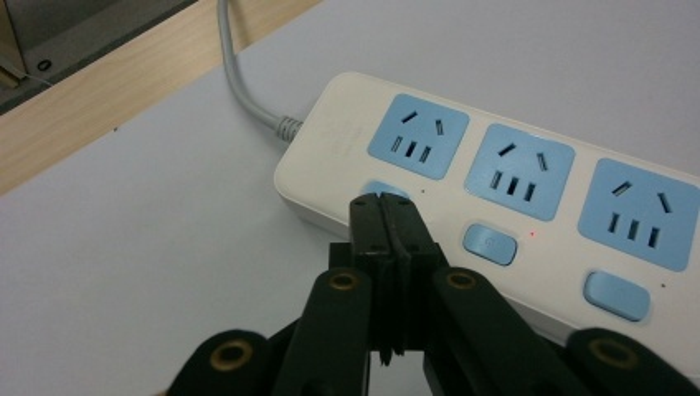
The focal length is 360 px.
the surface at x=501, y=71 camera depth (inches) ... 7.7
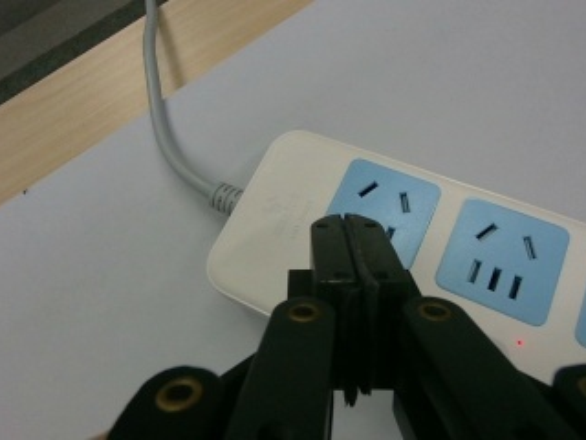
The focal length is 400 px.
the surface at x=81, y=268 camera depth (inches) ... 7.4
